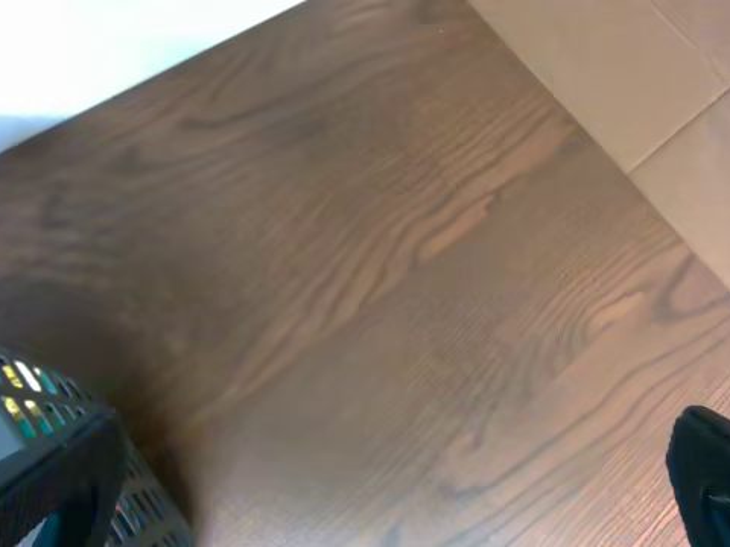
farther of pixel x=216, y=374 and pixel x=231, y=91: pixel x=231, y=91
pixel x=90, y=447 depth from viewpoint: 8 centimetres
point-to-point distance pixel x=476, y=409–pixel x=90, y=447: 45 centimetres
